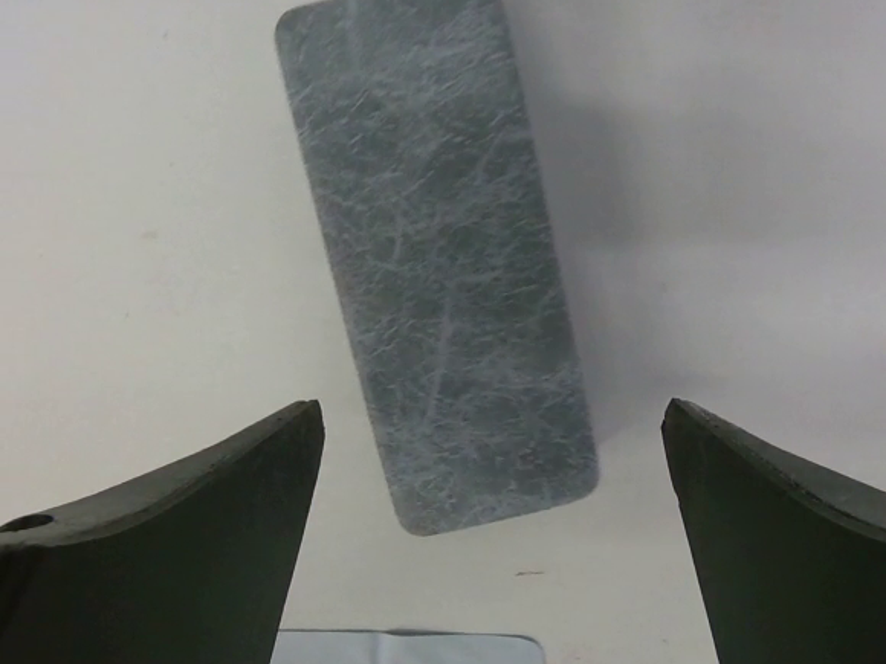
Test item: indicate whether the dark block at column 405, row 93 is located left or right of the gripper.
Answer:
left
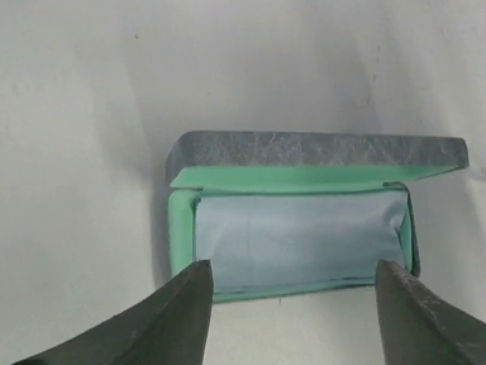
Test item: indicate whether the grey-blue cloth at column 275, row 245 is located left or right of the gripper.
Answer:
left
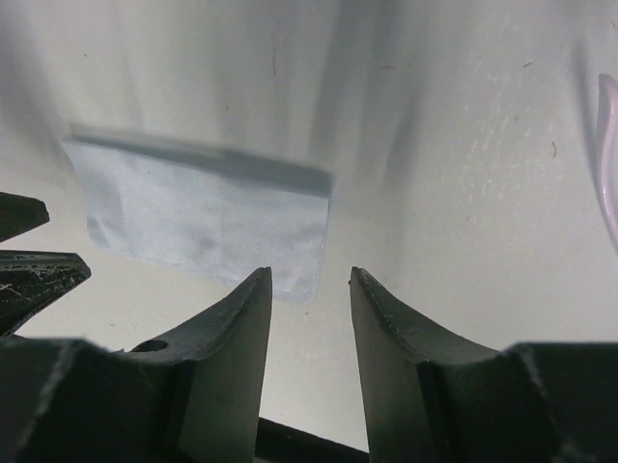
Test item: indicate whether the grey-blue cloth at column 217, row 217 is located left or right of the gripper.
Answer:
left
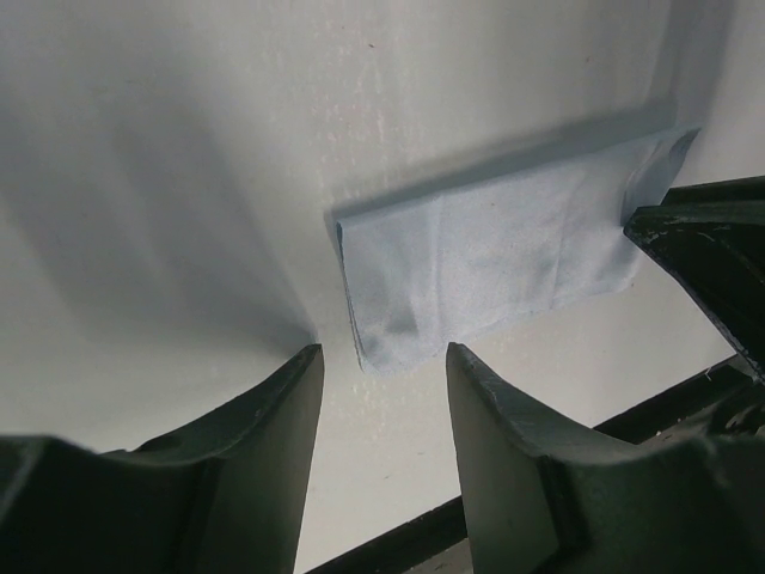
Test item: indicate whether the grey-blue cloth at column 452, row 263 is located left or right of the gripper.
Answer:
right
